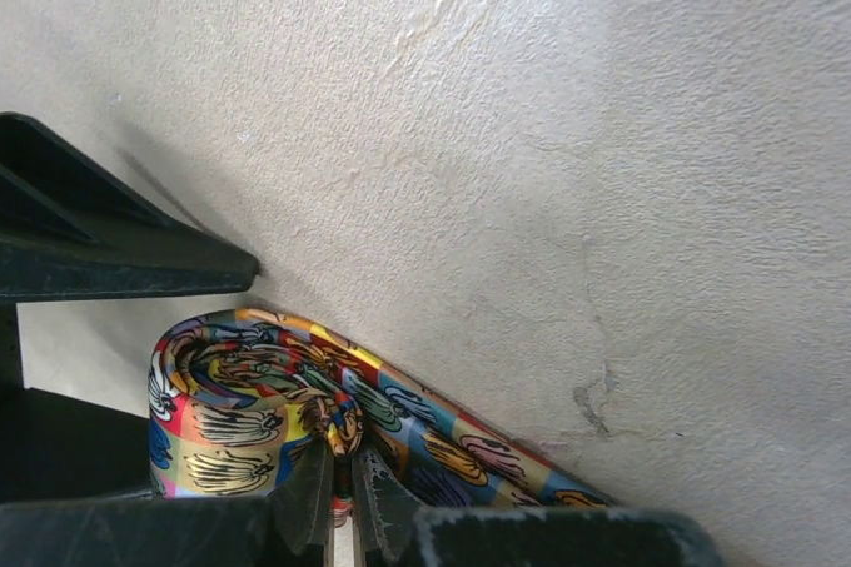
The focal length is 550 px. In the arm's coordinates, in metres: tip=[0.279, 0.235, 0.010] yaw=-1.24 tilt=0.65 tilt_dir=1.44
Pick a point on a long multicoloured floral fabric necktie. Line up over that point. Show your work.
Long multicoloured floral fabric necktie: pixel (265, 387)
Going straight down, the gripper lands at: (366, 422)
Error right in the picture ≈ -0.016 m
Error up in the picture ≈ 0.019 m
Picture right, in the arm's axes = (cos(yaw), sin(yaw)) = (cos(-1.24), sin(-1.24)) = (0.325, -0.946)
Picture up, in the arm's axes = (-sin(yaw), cos(yaw)) = (0.946, 0.325)
Move = error right * picture right + error up * picture up = -0.016 * (0.325, -0.946) + 0.019 * (0.946, 0.325) = (0.013, 0.021) m
Goal = tip + move = (0.279, 0.235) + (0.013, 0.021) = (0.292, 0.256) m
Length of the move = sqrt(0.013^2 + 0.021^2) = 0.025 m
Already lined up (within 0.02 m)? 0.025 >= 0.02, so no
